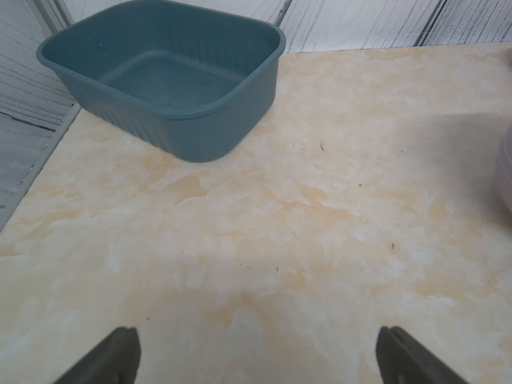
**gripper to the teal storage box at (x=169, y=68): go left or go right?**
Easy: left.

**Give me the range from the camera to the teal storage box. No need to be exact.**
Its depth is about 14 inches.

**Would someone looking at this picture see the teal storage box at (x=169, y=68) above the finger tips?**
Yes.

